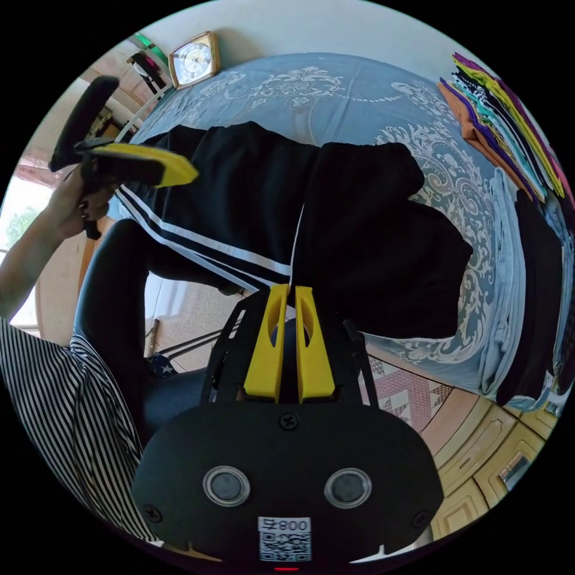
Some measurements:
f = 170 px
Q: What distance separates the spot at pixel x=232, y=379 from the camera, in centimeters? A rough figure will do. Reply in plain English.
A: 6 centimetres or so.
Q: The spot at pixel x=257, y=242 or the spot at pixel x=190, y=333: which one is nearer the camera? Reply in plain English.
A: That would be the spot at pixel x=257, y=242.
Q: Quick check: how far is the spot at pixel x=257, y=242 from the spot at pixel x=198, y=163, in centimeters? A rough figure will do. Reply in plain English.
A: About 23 centimetres, straight-line.
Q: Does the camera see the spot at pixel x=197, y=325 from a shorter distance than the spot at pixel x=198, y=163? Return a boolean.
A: False
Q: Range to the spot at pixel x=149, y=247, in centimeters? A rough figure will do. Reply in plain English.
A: 38 centimetres or so.
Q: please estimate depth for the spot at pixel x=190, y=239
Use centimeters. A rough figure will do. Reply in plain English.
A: The spot at pixel x=190, y=239 sits about 25 centimetres away.
